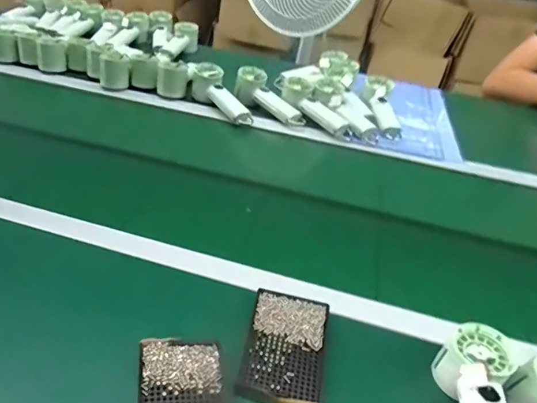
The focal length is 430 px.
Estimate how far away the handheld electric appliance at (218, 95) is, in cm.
91.2
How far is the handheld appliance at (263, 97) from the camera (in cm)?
95.1
